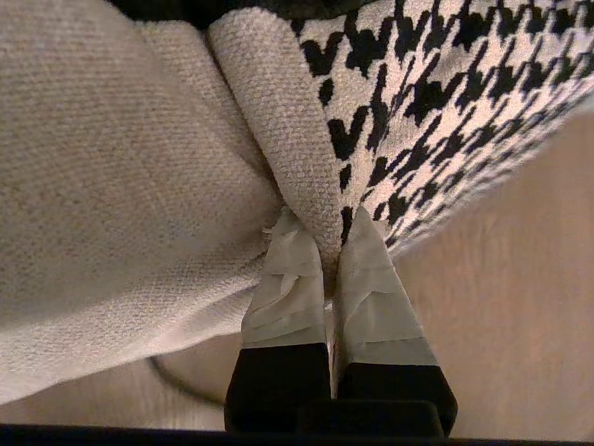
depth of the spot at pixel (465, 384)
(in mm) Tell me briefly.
That's 784 mm.
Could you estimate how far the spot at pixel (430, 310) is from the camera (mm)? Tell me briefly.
The spot at pixel (430, 310) sits about 721 mm away.
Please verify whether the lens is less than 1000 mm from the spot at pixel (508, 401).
Yes.
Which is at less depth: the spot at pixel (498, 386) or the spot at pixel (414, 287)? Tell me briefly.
Going with the spot at pixel (414, 287).
